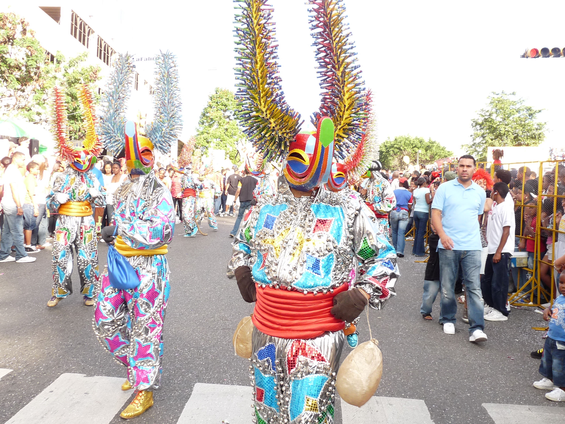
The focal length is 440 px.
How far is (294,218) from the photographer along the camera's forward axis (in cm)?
220

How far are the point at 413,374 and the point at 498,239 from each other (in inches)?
96.0

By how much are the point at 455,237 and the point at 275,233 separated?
3.21m

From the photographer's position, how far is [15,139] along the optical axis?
12.0m

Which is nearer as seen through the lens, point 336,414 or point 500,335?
point 336,414

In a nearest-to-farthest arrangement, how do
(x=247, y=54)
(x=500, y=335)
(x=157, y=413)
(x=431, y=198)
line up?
(x=247, y=54) → (x=157, y=413) → (x=500, y=335) → (x=431, y=198)

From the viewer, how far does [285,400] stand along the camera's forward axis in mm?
2104

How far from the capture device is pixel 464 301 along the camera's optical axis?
616 centimetres

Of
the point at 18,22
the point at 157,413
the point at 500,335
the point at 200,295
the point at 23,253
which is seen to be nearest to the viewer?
the point at 157,413

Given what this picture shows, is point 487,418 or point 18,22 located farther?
point 18,22

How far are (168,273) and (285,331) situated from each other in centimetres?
174

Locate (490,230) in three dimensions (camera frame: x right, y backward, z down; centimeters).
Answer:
(262, -554, 24)

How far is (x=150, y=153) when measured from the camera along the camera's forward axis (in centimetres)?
339

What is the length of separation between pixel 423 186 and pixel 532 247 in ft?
12.8

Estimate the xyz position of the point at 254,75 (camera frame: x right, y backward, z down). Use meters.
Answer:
(-0.14, -2.13, -0.66)

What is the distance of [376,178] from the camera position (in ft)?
25.1

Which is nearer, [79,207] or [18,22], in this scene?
[79,207]

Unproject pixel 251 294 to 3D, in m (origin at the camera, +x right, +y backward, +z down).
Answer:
(-0.17, -2.40, 0.45)

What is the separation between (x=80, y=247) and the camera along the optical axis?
18.3 ft

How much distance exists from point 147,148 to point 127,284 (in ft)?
3.39

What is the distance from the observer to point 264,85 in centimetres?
214

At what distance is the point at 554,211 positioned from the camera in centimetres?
562

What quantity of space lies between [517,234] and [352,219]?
557 cm
